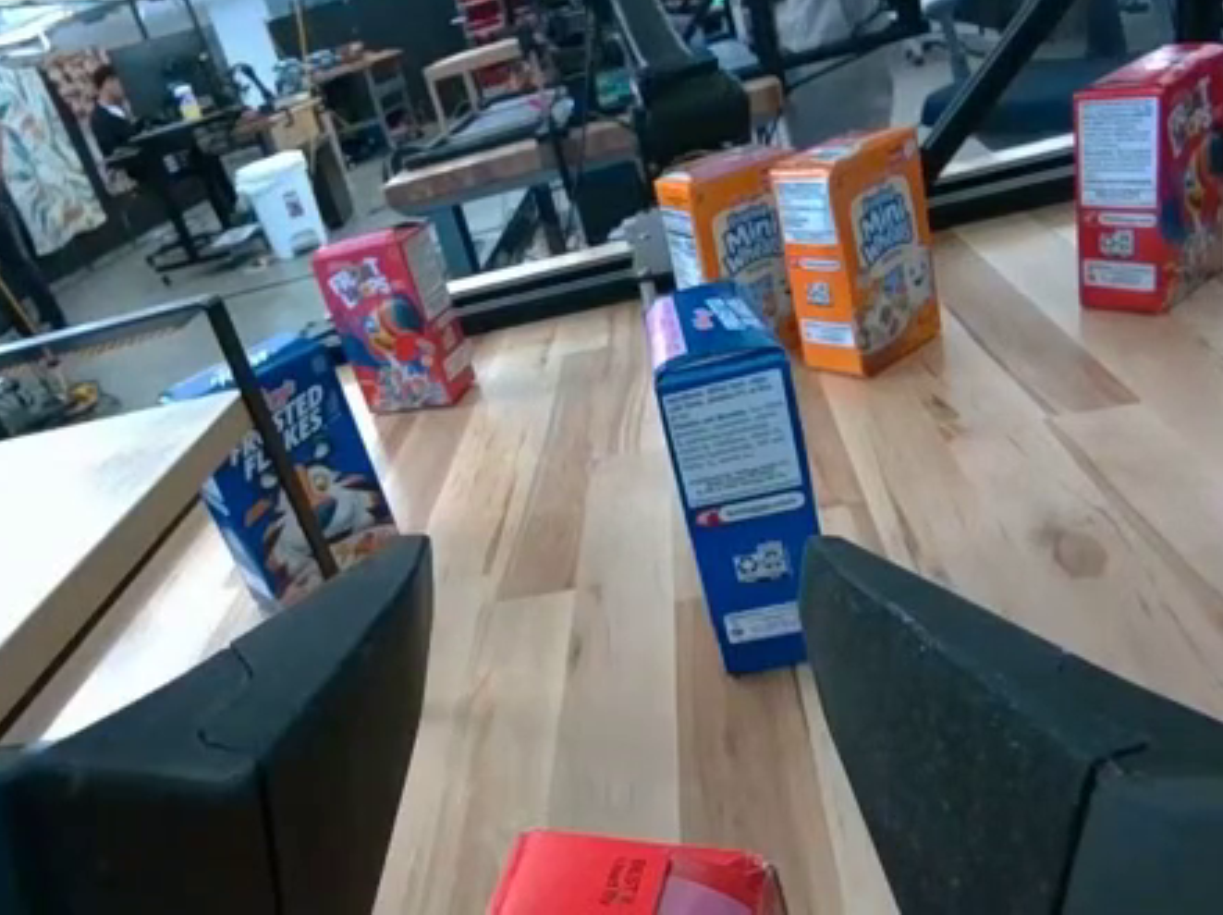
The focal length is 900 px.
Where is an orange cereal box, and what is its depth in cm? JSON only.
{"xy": [852, 203], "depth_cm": 47.0}
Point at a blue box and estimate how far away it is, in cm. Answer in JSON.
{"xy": [722, 375], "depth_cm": 27.4}
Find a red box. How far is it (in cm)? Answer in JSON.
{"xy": [1155, 112], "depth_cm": 43.4}
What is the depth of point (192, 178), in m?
4.558
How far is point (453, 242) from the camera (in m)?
1.926
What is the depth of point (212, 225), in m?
4.749
